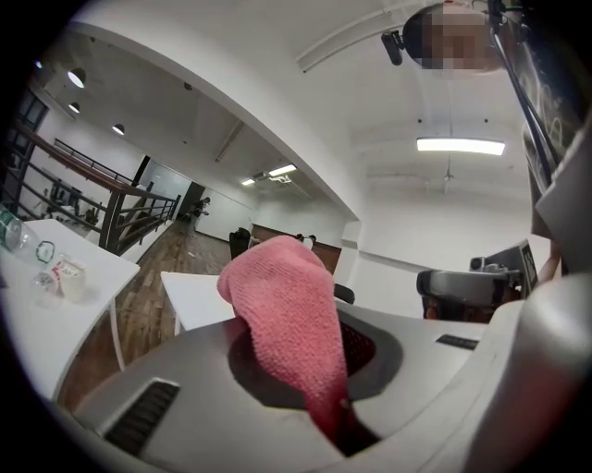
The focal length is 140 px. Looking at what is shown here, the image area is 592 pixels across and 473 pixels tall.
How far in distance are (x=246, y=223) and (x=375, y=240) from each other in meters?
5.069

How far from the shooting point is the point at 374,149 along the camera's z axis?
228.8 centimetres

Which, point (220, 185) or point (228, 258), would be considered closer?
point (228, 258)

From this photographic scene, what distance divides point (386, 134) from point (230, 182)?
5.850 m

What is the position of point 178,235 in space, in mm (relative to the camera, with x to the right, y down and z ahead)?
(-4064, 172, 3443)

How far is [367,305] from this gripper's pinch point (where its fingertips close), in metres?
3.047

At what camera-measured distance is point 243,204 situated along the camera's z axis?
559.4cm

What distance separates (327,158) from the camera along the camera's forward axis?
197.0 centimetres

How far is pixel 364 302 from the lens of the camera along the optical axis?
2547 mm

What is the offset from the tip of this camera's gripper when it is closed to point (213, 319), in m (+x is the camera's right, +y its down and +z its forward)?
(-0.328, 0.250, 0.257)

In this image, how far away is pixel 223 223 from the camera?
5.280 m

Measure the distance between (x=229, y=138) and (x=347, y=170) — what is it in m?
3.638

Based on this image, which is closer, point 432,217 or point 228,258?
point 432,217

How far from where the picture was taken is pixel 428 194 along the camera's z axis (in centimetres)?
226.8

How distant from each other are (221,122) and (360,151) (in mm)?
3668

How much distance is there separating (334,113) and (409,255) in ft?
9.294

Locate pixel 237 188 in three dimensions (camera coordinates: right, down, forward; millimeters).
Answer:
(-3090, -1780, 5531)

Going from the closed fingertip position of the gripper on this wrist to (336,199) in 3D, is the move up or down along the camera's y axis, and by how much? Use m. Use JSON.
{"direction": "up", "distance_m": 0.595}

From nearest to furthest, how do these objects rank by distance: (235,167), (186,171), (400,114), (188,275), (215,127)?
(188,275) → (400,114) → (215,127) → (186,171) → (235,167)

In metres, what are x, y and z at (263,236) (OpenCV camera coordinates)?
(-1.833, 0.258, 5.479)

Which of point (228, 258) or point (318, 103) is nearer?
point (318, 103)

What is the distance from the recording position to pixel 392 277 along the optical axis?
93.62 inches

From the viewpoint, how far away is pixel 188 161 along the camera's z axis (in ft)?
13.408

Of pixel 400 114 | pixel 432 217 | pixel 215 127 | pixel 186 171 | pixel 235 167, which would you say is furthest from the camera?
pixel 235 167

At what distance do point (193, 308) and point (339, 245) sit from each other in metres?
3.231

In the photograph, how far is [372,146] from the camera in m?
2.131

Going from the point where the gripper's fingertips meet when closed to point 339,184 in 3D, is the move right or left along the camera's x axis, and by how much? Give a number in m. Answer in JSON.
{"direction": "right", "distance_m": 0.505}
